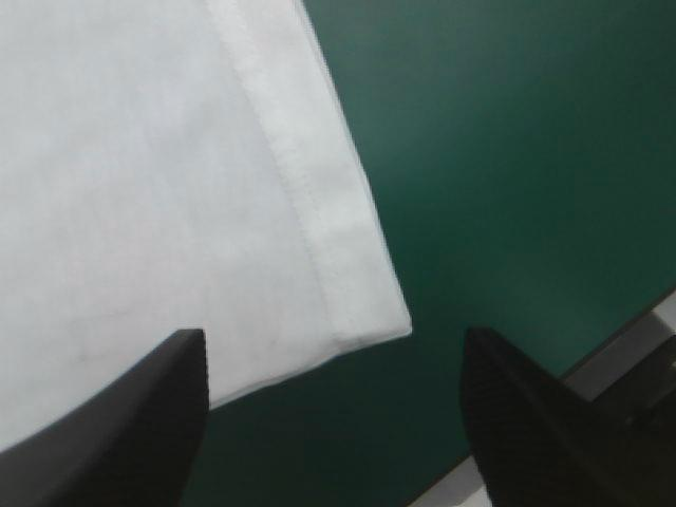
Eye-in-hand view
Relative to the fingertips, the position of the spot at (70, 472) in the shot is lower.
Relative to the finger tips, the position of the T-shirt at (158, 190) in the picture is higher.
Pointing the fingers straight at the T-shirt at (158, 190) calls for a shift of 5 centimeters left and 3 centimeters up.
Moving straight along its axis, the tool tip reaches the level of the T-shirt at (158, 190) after 5 centimeters.
